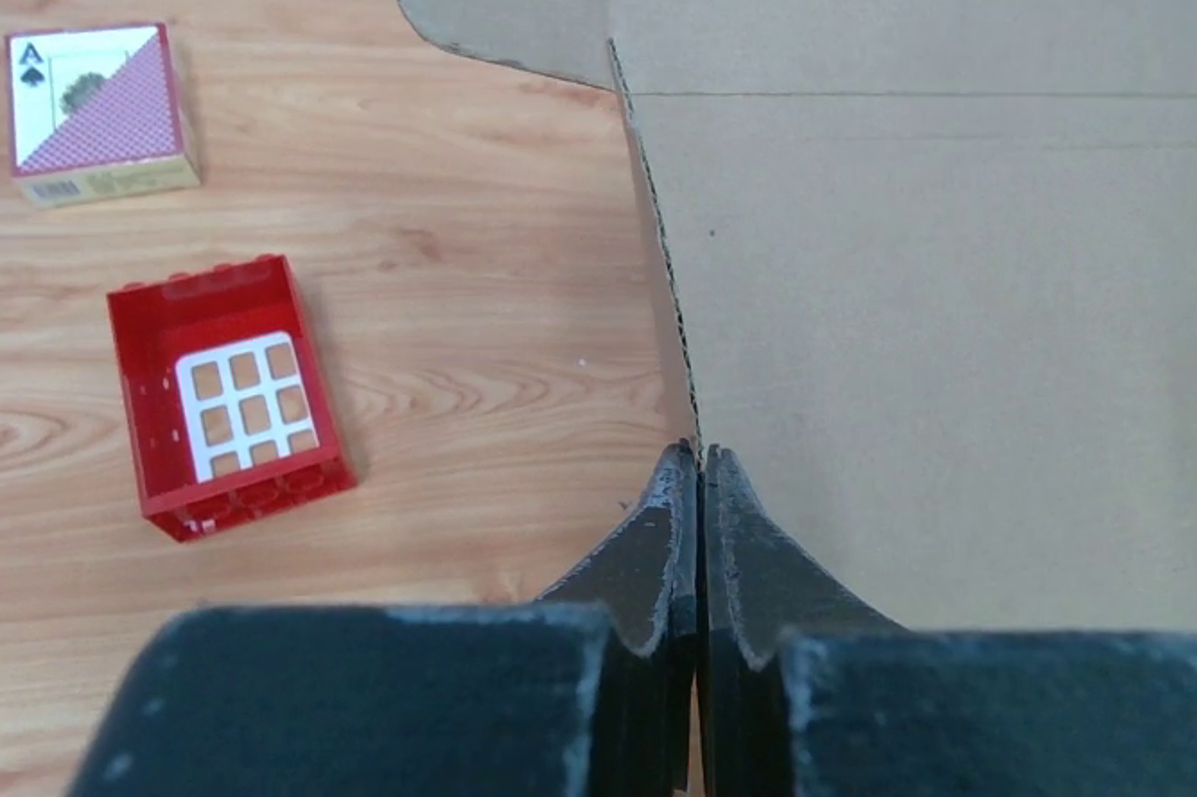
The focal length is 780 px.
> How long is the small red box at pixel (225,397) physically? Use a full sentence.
The object referred to as the small red box at pixel (225,397) is roughly 10.2 cm long.
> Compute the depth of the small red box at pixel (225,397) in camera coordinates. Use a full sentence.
Looking through the camera, the small red box at pixel (225,397) is about 31.4 cm away.
